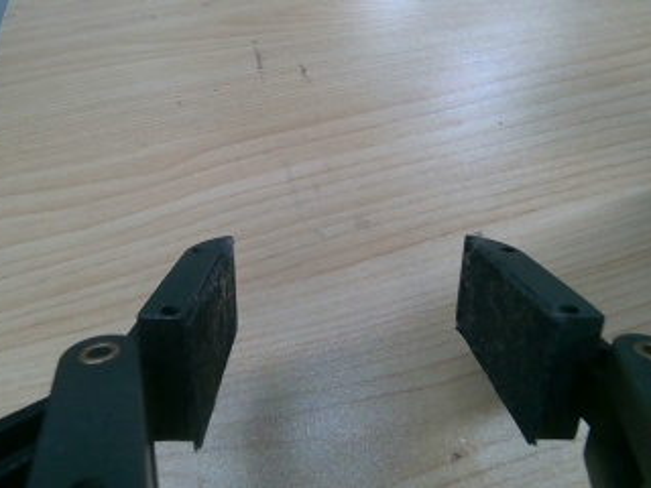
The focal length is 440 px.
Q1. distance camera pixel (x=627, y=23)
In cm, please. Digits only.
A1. 23.6

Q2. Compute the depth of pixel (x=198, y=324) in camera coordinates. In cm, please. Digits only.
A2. 7.3

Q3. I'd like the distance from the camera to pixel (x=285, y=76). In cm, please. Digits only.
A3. 22.2

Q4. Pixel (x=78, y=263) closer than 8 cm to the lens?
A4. nope

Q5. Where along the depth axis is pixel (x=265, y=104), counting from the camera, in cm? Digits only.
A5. 20.9

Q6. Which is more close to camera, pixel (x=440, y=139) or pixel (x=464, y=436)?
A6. pixel (x=464, y=436)

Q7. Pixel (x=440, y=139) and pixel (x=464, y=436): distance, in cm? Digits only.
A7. 11.9

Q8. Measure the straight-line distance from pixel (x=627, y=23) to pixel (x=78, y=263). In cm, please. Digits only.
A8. 28.7

